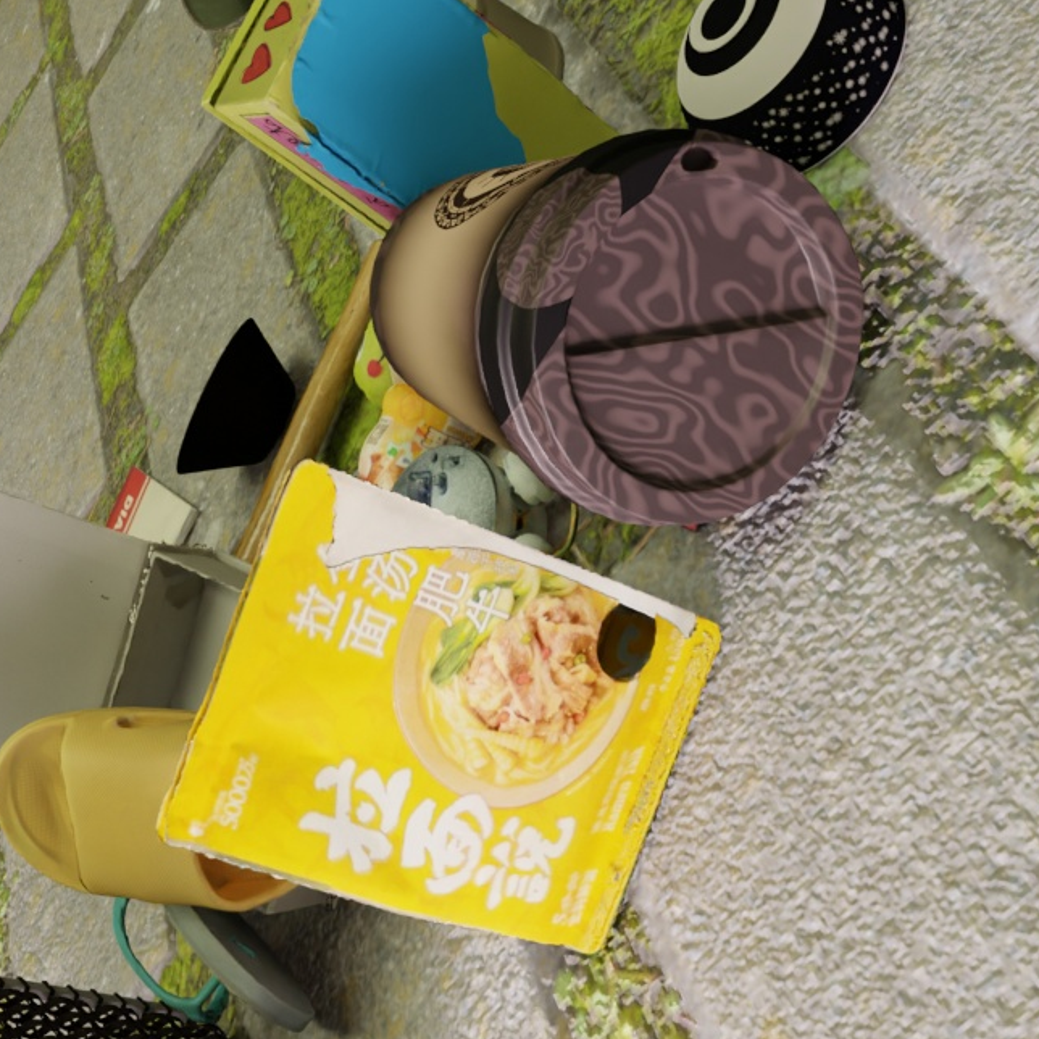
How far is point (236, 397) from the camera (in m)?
1.036
